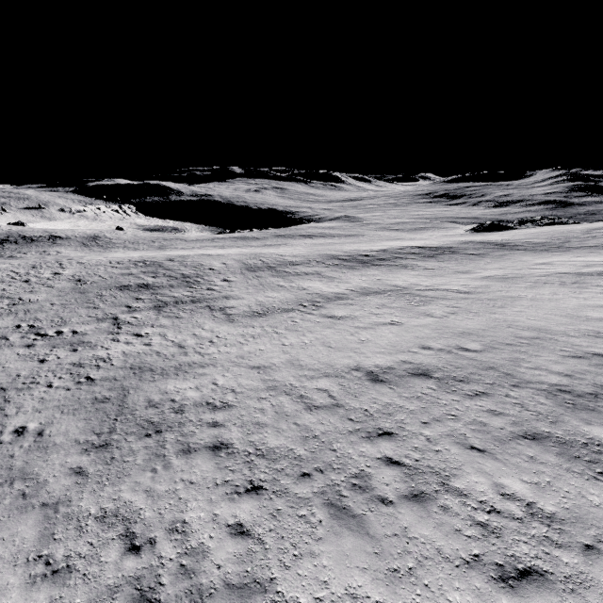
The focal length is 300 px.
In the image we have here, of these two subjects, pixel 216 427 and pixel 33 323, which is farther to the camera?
pixel 33 323

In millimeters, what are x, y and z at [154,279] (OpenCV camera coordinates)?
(-15895, -2387, 32500)

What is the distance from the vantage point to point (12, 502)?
8.24 m

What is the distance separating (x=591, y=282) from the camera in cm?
2303

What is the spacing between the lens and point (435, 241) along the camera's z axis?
50781mm

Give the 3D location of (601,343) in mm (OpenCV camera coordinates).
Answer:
(13180, 1841, 13242)

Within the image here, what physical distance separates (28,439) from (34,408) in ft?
8.12

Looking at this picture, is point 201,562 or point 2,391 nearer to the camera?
point 201,562

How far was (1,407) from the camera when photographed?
1302cm

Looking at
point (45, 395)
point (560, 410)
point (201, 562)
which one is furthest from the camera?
point (45, 395)

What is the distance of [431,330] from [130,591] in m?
15.5

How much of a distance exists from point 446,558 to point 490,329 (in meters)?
12.9

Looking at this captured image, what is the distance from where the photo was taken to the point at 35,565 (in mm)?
6527

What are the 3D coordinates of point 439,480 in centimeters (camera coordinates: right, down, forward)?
(342, 443, 748)

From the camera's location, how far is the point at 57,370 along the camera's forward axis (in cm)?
1585

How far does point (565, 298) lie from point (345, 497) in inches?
828

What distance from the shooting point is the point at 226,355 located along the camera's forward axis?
16.0 m

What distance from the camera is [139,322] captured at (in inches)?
858

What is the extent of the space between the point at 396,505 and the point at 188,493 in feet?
17.1

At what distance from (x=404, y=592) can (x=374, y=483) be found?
227 centimetres

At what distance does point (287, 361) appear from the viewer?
1465 cm

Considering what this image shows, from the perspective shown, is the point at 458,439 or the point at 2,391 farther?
the point at 2,391

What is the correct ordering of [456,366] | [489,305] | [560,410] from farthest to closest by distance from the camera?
[489,305] > [456,366] > [560,410]
